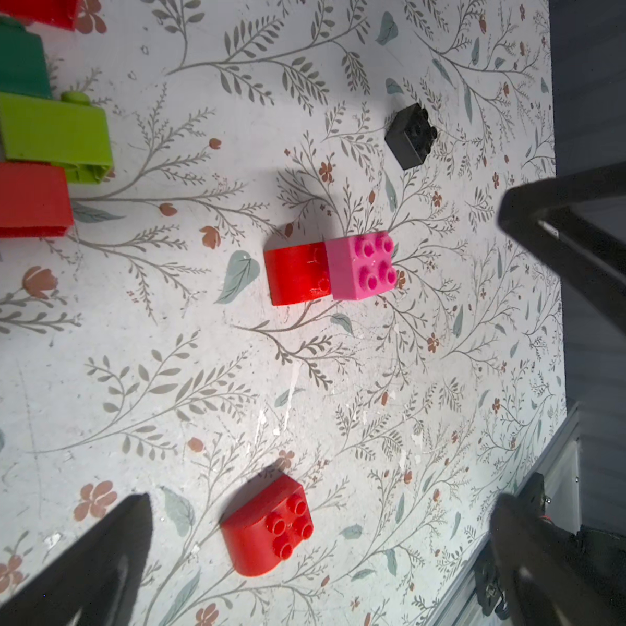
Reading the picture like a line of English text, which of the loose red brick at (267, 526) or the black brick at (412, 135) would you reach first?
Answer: The loose red brick
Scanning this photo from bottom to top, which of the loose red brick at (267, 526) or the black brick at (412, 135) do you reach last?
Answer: The black brick
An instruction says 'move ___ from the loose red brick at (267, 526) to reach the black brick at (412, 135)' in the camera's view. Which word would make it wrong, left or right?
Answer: Left
